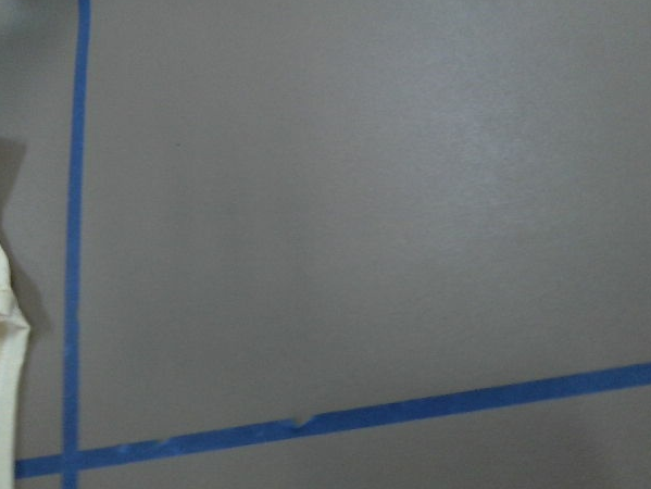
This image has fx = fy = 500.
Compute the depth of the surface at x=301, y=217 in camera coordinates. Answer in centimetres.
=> 30.0
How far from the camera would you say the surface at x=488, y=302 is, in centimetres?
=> 26.3
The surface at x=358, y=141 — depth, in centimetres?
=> 31.0
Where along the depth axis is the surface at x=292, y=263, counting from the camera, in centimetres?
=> 29.1
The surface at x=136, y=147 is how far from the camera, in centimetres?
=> 34.1
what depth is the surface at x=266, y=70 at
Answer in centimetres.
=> 34.3
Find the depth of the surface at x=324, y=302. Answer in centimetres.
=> 28.0
